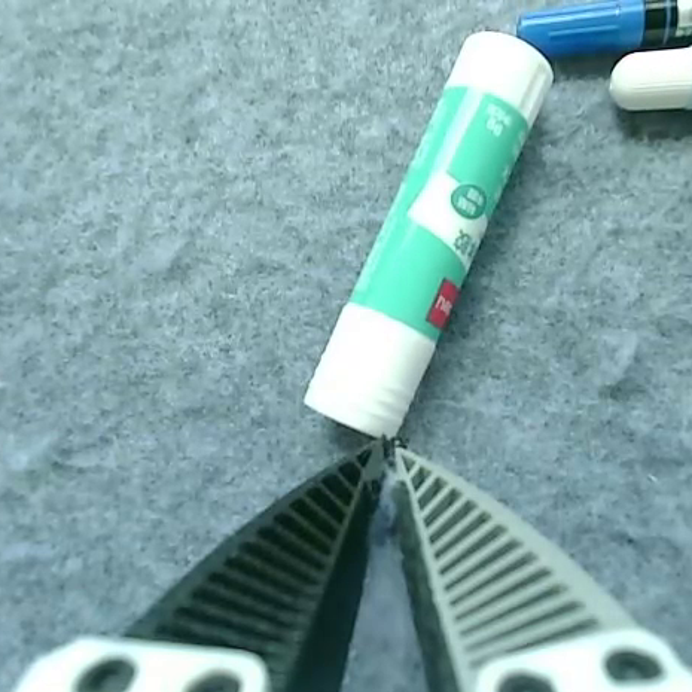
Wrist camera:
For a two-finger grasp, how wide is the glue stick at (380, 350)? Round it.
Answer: 0.02 m
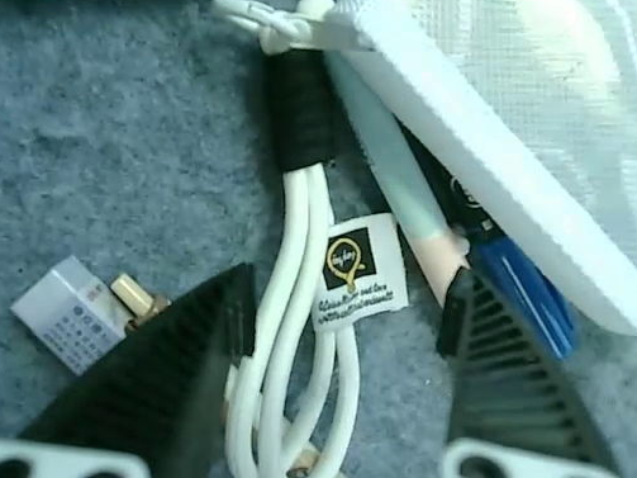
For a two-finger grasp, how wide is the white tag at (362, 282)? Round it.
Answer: 0.02 m
